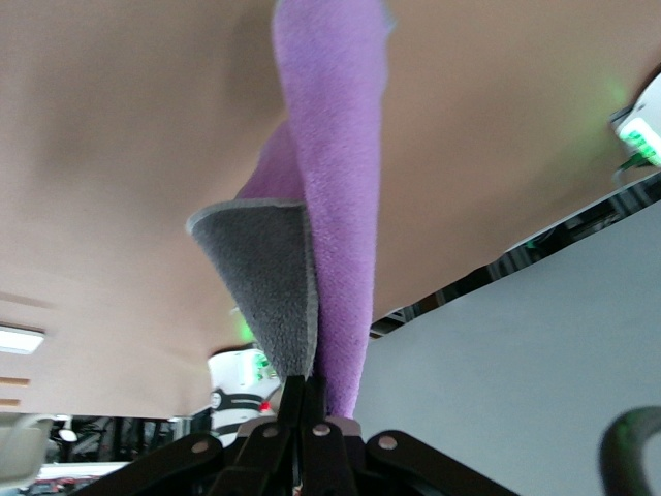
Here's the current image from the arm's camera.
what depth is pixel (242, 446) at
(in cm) 11.4 centimeters
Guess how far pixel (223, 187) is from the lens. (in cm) 55.5 centimeters
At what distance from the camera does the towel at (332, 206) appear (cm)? 16.5 centimeters
